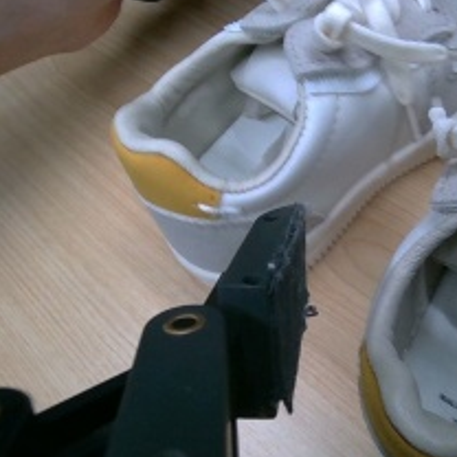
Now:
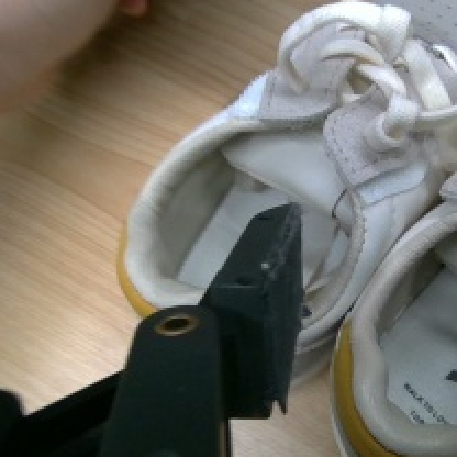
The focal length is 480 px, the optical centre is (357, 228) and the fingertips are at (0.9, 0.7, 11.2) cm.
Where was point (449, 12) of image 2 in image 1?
out of view
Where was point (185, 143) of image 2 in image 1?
[193, 54]
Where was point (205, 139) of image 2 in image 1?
[206, 50]
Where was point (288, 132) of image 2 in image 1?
[273, 48]
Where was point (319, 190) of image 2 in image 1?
[287, 95]
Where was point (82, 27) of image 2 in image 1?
out of view
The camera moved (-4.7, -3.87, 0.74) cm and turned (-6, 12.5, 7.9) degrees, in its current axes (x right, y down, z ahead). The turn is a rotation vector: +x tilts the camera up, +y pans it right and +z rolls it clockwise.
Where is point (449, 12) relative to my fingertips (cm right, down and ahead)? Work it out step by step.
Same point in image 1: out of view, so can't triangulate
Estimated depth ≈ 15.0 cm
Right of the camera = (x - centre x) · depth / focal length = (449 - 357) · 15.0 / 480 = 2.9 cm
Down from the camera = (y - centre y) · depth / focal length = (12 - 228) · 15.0 / 480 = -6.8 cm
Offset = (right, down, depth) - fingertips = (2.9, -6.8, 15.0) - (0.9, 0.7, 11.2) = (2.0, -7.5, 3.8) cm
Is that point where the fingertips would close? no
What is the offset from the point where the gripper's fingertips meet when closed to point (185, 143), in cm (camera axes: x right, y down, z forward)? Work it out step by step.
Same point in image 1: (193, 54)
Lens distortion: small
With the camera's turn undone = (193, 54) rotated by (6, -12.5, -7.9) degrees = (22, 7)
Parallax in x = 22 - 185 = -163 px
Pixels from centre = 22 - 357 = -335 px
Depth = (focal length · move right - pixels from centre · move ahead) / parallax = (480 · (-4.7) - (-335) · 0.74) / (-163) = (-2256 - (-247.9)) / (-163) = -2008.1 / (-163) = 12.3 cm
Right of the camera = (x - centre x) · depth / focal length = (185 - 357) · 12.3 / 480 = -4.4 cm
Down from the camera = (y - centre y) · depth / focal length = (143 - 228) · 12.3 / 480 = -2.2 cm
Offset = (right, down, depth) - fingertips = (-4.4, -2.2, 12.3) - (0.9, 0.7, 11.2) = (-5.3, -2.9, 1.1) cm
Is that point where the fingertips would close? no
